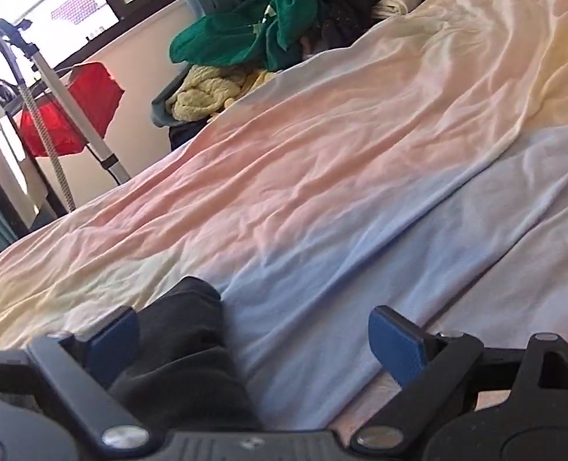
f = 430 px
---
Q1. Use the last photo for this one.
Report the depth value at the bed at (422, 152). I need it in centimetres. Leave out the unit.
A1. 42.2

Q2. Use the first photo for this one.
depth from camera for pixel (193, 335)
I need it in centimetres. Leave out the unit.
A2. 29.4

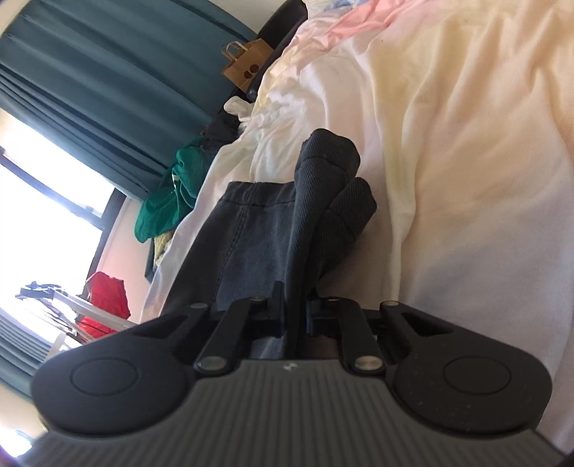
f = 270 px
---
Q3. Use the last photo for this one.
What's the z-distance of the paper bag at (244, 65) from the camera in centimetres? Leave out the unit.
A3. 124.4

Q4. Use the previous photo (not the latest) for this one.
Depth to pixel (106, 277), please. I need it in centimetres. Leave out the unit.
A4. 51.2

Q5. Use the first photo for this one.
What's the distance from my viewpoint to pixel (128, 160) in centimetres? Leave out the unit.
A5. 185.6

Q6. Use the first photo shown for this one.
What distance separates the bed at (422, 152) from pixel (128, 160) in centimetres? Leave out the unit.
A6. 167.8

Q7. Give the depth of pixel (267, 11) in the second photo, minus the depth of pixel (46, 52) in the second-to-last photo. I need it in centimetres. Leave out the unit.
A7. -40.1

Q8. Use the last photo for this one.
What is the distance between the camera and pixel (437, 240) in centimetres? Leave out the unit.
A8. 12.5

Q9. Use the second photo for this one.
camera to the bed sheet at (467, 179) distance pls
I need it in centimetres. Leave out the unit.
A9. 12.3

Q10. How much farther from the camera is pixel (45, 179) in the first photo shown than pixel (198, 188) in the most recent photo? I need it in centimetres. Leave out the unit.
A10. 22.9

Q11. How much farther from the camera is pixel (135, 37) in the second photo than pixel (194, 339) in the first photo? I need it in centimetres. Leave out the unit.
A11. 84.3

